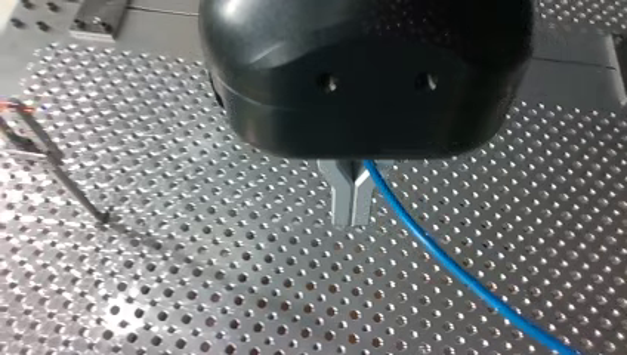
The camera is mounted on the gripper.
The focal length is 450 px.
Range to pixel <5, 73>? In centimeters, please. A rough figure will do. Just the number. 48
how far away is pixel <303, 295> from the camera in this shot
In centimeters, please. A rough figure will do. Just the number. 39
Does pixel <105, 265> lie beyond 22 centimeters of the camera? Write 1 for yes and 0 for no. 1
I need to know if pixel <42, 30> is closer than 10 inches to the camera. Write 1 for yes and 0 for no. 0
